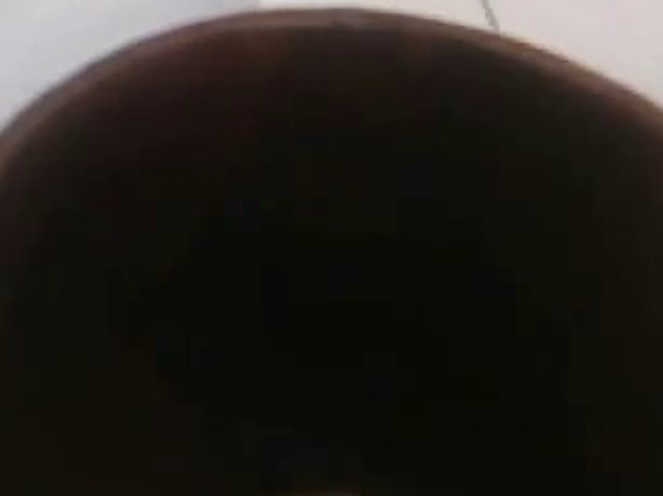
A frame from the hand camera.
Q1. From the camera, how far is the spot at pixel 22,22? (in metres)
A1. 0.636 m

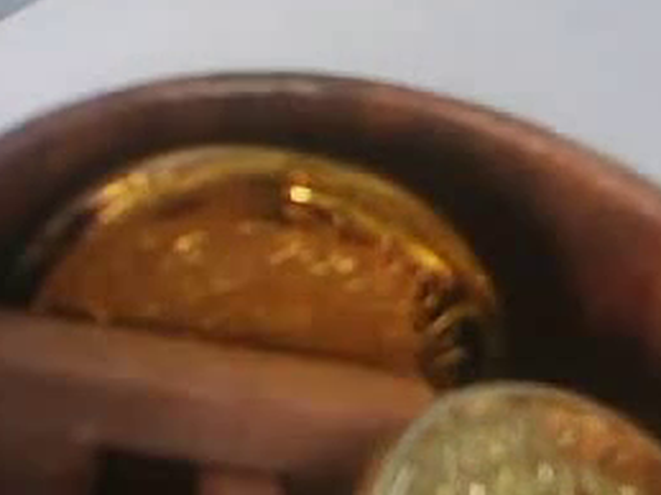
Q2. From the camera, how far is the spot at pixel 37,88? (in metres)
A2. 0.414 m

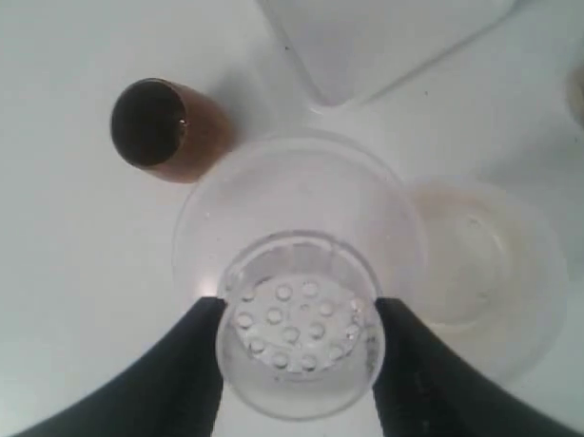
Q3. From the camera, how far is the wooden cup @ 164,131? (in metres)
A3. 0.372 m

